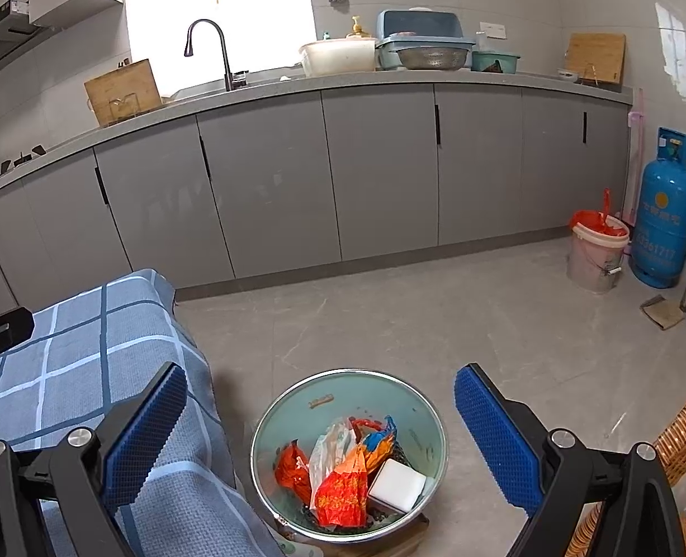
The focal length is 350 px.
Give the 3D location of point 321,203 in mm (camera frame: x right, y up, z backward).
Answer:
(-77, 268, -1219)

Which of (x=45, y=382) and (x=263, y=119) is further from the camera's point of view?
(x=263, y=119)

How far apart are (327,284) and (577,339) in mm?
958

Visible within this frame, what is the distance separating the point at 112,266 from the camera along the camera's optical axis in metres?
1.191

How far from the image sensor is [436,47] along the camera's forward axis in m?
1.044

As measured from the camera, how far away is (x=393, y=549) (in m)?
0.408

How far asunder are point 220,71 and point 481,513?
1914 mm

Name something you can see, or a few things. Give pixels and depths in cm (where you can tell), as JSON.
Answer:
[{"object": "blue gas cylinder", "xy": [665, 212]}, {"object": "white block", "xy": [396, 483], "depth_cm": 36.5}, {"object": "round metal bin", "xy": [425, 427], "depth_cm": 39.0}, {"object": "lined bucket", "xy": [599, 252], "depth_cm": 101.5}]

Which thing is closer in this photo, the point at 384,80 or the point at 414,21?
the point at 384,80

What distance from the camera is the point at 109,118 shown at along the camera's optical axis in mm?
1226

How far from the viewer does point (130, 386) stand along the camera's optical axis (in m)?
0.308

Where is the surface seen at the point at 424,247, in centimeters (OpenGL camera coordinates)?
(33.1, 12.4, -138.3)

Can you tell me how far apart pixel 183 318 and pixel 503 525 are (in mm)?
1265

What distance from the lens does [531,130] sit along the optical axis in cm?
118.0

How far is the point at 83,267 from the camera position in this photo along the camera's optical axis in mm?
1162

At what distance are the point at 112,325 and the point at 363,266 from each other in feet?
3.482

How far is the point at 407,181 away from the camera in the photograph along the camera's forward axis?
4.023 feet

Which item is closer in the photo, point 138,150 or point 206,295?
point 138,150
